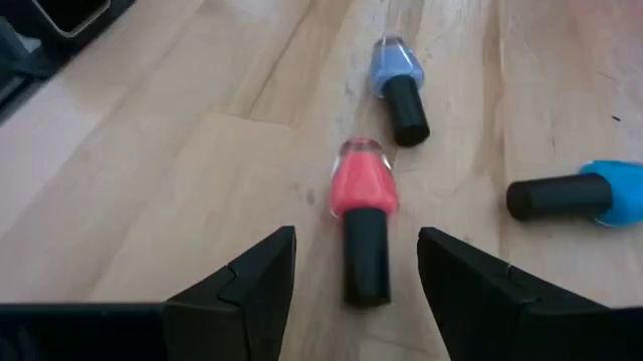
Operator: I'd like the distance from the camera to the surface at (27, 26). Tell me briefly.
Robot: 6.6 inches, roughly.
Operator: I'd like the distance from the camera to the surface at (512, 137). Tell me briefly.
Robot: 5.9 inches, roughly.
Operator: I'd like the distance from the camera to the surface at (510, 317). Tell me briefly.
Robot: 2.4 inches, roughly.
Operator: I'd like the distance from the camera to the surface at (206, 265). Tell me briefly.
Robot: 4.6 inches, roughly.
